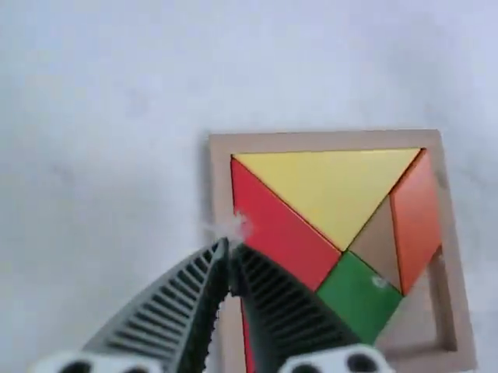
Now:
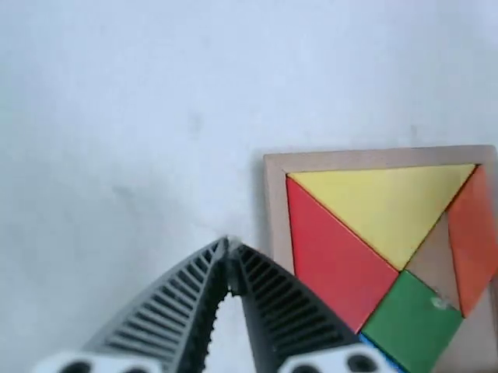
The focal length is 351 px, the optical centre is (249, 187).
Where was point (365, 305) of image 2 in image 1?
[307, 285]
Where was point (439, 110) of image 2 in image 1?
[388, 93]
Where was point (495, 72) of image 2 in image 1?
[445, 56]
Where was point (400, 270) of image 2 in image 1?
[343, 251]
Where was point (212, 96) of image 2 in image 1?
[157, 73]
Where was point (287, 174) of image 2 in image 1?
[232, 155]
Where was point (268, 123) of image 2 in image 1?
[216, 103]
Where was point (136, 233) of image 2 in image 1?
[73, 216]
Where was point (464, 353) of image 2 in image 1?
[404, 332]
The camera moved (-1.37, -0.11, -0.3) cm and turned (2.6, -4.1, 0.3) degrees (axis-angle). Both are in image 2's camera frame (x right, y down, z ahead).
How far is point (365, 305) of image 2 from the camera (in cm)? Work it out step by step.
In image 1: (307, 285)
Lens distortion: small
Without the rotation = (307, 285) rotated by (-2.6, 4.1, -0.3) degrees = (335, 304)
Parallax in x = 335 - 365 = -30 px
Pixels from centre = 335 - 249 = 86 px
Depth = (focal length · move right - pixels from centre · move ahead) / parallax = (351 · (-1.37) - 86 · (-0.3)) / (-30) = (-480.87 - (-25.8)) / (-30) = -455.07 / (-30) = 15.2 cm
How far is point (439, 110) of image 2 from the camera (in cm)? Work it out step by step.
In image 1: (388, 93)
Lens distortion: small
Without the rotation = (388, 93) rotated by (-2.6, 4.1, -0.3) degrees = (416, 106)
Parallax in x = 416 - 439 = -23 px
Pixels from centre = 416 - 249 = 167 px
Depth = (focal length · move right - pixels from centre · move ahead) / parallax = (351 · (-1.37) - 167 · (-0.3)) / (-23) = (-480.87 - (-50.1)) / (-23) = -430.77 / (-23) = 18.7 cm
